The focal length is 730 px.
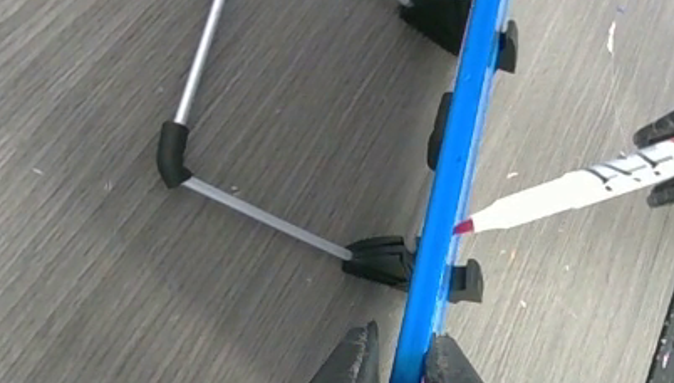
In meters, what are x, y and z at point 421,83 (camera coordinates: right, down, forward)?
(0.047, -0.058, 0.400)

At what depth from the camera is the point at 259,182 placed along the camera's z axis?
32.8 cm

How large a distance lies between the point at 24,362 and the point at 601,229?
0.356 m

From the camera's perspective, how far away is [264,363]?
0.310m

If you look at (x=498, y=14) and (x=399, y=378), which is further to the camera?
(x=498, y=14)

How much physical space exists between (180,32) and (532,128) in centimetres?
22.8

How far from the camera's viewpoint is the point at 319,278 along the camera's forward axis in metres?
0.336

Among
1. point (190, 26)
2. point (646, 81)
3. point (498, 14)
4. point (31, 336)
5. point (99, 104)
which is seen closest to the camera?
point (498, 14)

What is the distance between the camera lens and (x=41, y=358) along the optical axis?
0.262 meters

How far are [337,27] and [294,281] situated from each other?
0.431ft

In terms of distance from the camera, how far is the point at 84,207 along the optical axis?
11.15 inches

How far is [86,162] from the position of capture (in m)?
0.287

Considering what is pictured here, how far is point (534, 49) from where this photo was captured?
0.464 metres

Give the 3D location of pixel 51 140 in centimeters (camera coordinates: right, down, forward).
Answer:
(-10.5, -1.8, 28.1)

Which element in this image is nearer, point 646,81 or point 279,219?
point 279,219

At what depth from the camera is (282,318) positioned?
0.320 meters

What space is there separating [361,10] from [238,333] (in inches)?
7.06

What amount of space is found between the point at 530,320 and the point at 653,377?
0.429 ft

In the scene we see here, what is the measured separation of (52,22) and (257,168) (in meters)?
0.097

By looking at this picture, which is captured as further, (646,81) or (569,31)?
(646,81)

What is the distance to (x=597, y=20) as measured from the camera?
1.687ft

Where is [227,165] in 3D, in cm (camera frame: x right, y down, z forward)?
(-4.6, -1.1, 32.1)

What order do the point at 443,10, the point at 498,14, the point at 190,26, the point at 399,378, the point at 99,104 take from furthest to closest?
the point at 443,10
the point at 190,26
the point at 99,104
the point at 498,14
the point at 399,378
